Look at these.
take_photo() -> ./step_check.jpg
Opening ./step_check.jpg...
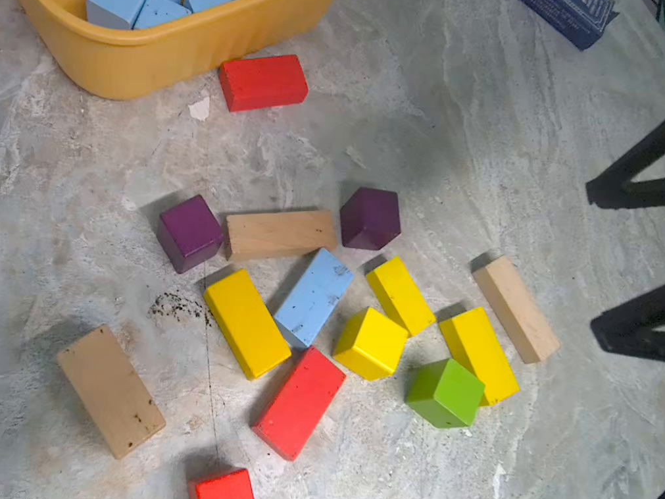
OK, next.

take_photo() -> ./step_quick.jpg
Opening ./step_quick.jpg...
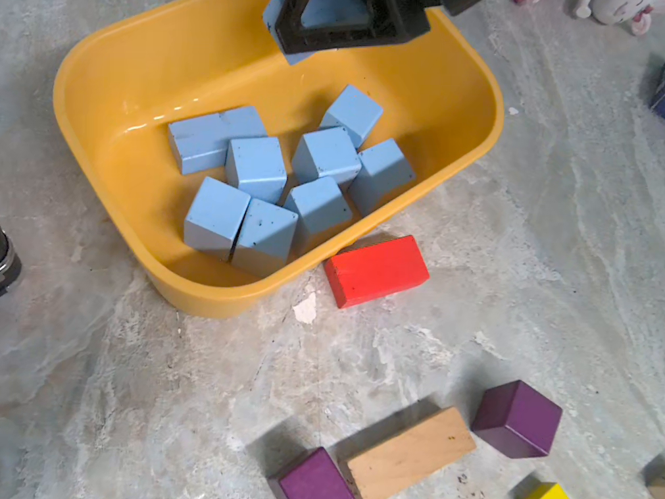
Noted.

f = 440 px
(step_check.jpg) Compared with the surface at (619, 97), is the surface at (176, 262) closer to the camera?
Yes
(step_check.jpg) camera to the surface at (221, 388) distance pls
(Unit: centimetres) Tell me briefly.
Its depth is about 25.4 cm.
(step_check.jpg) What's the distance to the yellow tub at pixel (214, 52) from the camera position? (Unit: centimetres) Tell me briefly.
Estimated at 30.8 cm.
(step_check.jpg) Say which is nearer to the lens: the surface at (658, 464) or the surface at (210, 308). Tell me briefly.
The surface at (210, 308) is in front.
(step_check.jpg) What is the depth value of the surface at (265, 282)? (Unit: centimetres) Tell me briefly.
Its depth is about 29.1 cm.
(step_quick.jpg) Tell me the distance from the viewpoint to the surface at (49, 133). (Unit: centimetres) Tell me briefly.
The surface at (49, 133) sits about 27.1 cm away.
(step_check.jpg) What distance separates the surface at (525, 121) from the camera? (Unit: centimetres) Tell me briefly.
I'd estimate 46.0 cm.
